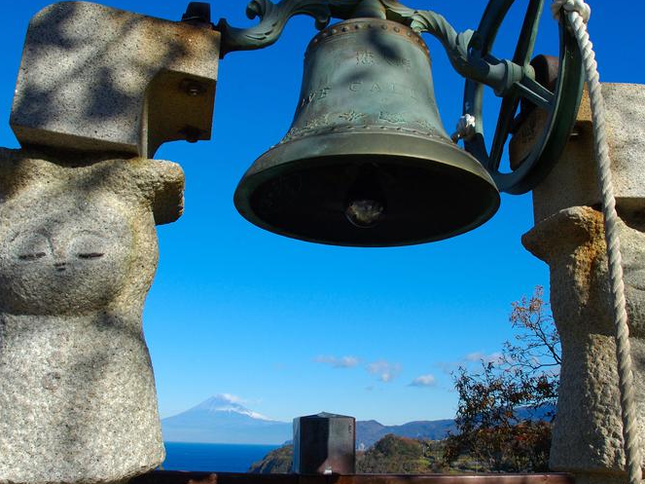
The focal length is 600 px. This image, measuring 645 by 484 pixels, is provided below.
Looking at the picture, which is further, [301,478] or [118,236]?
[301,478]

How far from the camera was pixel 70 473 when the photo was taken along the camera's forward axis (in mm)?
1580

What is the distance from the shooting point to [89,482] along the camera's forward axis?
160cm

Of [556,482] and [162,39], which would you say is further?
[556,482]

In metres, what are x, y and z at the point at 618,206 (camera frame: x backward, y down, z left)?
(-2.16, -0.13, -1.08)

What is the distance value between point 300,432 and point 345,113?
154 cm

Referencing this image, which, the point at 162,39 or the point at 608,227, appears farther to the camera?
the point at 162,39

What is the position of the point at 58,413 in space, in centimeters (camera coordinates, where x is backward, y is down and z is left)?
(-163, 45, 70)

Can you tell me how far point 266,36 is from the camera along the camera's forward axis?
228cm

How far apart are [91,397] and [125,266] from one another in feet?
1.25

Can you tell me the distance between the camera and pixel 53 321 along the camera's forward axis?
1.75 meters

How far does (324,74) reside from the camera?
7.61 ft

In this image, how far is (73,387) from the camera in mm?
1661

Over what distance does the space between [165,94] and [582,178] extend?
1563 mm

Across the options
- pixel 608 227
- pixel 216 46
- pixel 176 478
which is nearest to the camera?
pixel 608 227

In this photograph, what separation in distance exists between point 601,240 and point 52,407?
5.92 ft

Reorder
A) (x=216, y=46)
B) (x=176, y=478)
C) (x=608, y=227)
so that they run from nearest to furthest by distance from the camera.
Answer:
(x=608, y=227) → (x=216, y=46) → (x=176, y=478)

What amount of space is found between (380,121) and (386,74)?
0.32 meters

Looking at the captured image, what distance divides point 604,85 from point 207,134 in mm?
1573

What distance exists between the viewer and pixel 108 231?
1816 mm

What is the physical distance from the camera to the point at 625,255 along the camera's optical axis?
2.07 meters

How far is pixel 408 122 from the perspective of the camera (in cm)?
205

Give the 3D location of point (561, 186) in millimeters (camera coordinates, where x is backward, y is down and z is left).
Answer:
(-2306, -216, -932)
